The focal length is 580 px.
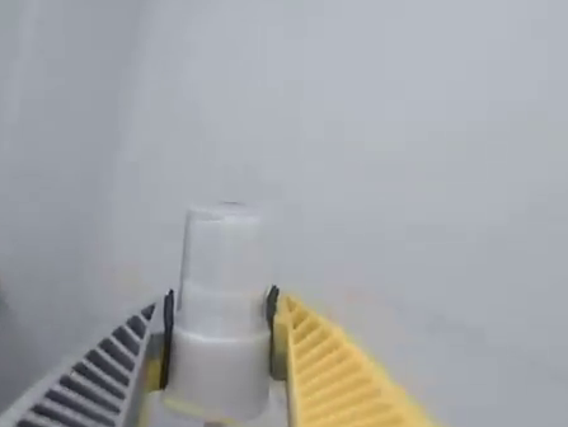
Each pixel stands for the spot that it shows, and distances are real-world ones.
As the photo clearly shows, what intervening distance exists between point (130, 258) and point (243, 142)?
52.0 cm

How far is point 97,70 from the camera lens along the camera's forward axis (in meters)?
1.713

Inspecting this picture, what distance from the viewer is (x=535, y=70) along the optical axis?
768 mm

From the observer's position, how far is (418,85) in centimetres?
89.8

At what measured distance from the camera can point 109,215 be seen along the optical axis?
160.9cm

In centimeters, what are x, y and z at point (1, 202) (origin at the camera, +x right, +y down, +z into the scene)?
(-100.4, -3.9, 200.8)

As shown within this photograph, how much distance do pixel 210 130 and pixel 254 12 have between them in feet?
0.888

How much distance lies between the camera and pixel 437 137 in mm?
865

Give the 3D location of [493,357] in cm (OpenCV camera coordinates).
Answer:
(26.8, 18.5, 76.1)

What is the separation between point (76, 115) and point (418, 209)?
1.264 m

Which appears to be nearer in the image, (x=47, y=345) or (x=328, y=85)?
(x=328, y=85)

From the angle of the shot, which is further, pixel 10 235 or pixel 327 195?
pixel 10 235

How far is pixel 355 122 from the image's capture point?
986 millimetres

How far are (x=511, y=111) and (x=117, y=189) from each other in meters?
1.111

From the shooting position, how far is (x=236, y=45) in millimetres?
1252

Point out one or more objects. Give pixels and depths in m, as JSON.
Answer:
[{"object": "plain white wall", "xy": [428, 108], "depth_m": 0.881}]

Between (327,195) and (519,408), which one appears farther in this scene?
(327,195)

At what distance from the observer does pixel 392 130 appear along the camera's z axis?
3.048 ft
